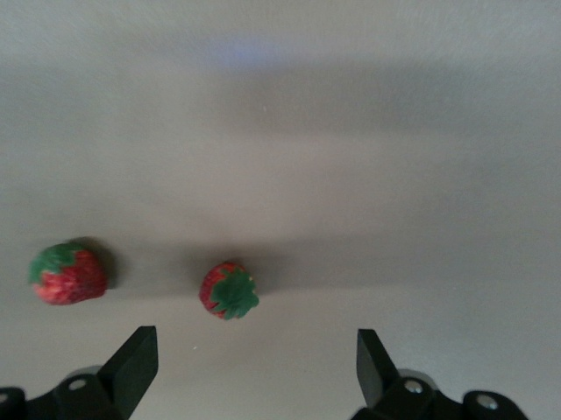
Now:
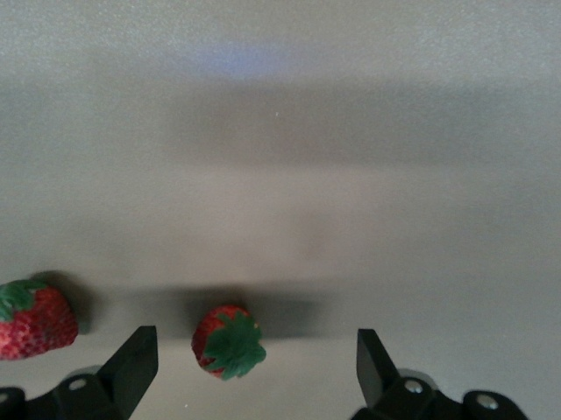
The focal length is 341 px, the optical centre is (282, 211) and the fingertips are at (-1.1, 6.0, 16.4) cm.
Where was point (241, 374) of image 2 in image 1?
[239, 316]
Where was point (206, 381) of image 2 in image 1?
[211, 322]
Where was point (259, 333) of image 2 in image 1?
[253, 285]
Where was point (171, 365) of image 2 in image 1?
[183, 310]
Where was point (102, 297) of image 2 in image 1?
[126, 257]
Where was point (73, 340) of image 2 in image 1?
[104, 293]
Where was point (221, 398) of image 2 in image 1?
[223, 339]
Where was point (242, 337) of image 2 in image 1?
[239, 286]
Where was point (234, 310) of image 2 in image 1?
[233, 266]
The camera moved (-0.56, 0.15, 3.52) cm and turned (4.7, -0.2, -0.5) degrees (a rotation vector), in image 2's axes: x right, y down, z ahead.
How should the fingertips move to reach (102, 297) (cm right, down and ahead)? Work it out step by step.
In image 1: (126, 257)
Lens distortion: small
Without the rotation = (126, 257) rotated by (-4.7, 0.2, 0.5) degrees = (125, 284)
Disparity in x = 125 - 102 = 23 px
Pixels from centre = 125 - 282 = -157 px
Depth = (focal length · move right - pixels from centre · move ahead) / disparity = (341 · (-0.56) - (-157) · 3.52) / 23 = (-190.96 - (-552.64)) / 23 = 361.68 / 23 = 15.7 cm
Right of the camera = (x - centre x) · depth / focal length = (102 - 282) · 15.7 / 341 = -8.3 cm
Down from the camera = (y - centre y) · depth / focal length = (297 - 211) · 15.7 / 341 = 4.0 cm
Offset = (right, down, depth) - fingertips = (-8.3, 4.0, 15.7) - (-1.1, 6.0, 16.4) = (-7.2, -2.0, -0.7) cm
Would closing now pinch that exact spot? no
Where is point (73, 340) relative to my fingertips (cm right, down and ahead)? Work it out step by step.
In image 1: (104, 293)
Lens distortion: small
Without the rotation = (104, 293) rotated by (-4.7, 0.2, 0.5) degrees = (101, 321)
Disparity in x = 101 - 73 = 28 px
Pixels from centre = 101 - 282 = -181 px
Depth = (focal length · move right - pixels from centre · move ahead) / disparity = (341 · (-0.56) - (-181) · 3.52) / 28 = (-190.96 - (-637.12)) / 28 = 446.16 / 28 = 15.9 cm
Right of the camera ≈ -9.9 cm
Down from the camera ≈ 6.1 cm
Offset = (right, down, depth) - fingertips = (-9.9, 6.1, 15.9) - (-1.1, 6.0, 16.4) = (-8.8, 0.1, -0.5) cm
Would closing now pinch that exact spot? no
